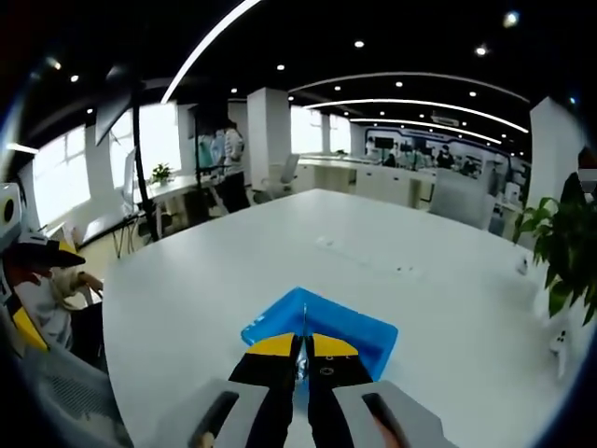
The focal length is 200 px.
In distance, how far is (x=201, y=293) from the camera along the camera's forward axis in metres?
0.35

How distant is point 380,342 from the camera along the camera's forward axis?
0.741 ft

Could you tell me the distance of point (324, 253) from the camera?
1.621 ft

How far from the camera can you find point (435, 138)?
3759mm

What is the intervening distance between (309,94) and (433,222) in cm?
402.5

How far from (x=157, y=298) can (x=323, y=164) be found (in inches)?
110.60

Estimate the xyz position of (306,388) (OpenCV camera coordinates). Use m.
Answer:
(0.006, 0.189, 0.192)

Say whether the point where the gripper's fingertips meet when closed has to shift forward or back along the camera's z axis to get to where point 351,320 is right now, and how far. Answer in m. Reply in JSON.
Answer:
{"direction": "forward", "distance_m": 0.125}

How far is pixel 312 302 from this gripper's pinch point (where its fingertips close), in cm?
16.2

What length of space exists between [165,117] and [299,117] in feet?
9.94

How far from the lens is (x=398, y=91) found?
2.73m

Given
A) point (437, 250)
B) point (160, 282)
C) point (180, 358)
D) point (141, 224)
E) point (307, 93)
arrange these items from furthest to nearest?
1. point (307, 93)
2. point (141, 224)
3. point (437, 250)
4. point (160, 282)
5. point (180, 358)

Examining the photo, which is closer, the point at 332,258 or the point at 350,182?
the point at 332,258

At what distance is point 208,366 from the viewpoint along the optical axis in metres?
0.21

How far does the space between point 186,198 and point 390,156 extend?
411.6cm

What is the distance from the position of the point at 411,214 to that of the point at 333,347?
84.8 cm

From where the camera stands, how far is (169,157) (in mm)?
3145

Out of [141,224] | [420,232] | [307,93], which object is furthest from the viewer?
[307,93]

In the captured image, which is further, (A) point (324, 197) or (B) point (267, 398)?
(A) point (324, 197)

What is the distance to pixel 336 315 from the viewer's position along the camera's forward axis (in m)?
0.26

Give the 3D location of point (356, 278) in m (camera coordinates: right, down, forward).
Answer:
(0.116, 0.087, 0.396)

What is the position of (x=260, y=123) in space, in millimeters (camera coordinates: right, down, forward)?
(-710, -1976, 2981)

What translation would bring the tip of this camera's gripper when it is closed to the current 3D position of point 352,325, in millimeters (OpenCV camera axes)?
(67, 62, 125)

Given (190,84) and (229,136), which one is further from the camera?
(190,84)

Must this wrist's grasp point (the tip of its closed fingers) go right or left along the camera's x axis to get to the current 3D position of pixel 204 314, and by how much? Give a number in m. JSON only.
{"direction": "left", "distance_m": 0.177}

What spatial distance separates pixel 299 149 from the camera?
14.246 feet

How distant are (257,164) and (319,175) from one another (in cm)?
126.1
